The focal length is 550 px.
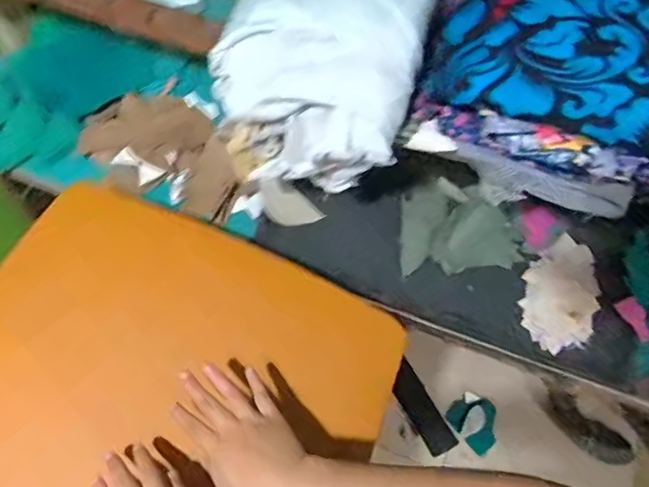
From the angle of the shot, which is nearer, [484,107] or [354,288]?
[484,107]

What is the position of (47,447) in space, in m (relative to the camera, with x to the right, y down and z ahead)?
(-0.357, 0.262, 0.687)

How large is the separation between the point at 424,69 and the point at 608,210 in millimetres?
223

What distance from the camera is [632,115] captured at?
1.510 ft

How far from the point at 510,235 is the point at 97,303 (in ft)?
1.951

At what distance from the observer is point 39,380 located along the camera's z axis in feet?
2.343

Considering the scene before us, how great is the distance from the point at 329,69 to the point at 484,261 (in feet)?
1.362

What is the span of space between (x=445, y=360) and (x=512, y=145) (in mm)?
928

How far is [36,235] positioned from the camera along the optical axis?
74.5cm

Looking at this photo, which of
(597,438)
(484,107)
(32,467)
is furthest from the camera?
(597,438)

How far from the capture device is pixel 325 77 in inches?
19.29

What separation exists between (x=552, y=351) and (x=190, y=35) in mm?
607

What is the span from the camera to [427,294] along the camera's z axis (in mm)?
788

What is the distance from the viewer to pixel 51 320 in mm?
744

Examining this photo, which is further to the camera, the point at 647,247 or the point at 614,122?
the point at 647,247

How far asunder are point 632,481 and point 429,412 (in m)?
0.467

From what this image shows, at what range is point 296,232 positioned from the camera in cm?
79.5

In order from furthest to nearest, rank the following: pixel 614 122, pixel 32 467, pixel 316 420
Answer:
pixel 32 467, pixel 316 420, pixel 614 122

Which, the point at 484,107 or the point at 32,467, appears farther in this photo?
the point at 32,467

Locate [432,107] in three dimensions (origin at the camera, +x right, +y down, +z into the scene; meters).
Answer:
(0.104, -0.133, 0.549)

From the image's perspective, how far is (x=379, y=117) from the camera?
507 mm

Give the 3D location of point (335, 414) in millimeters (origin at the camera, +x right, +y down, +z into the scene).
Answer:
(11, 185, 601)

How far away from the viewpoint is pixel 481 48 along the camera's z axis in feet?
1.611
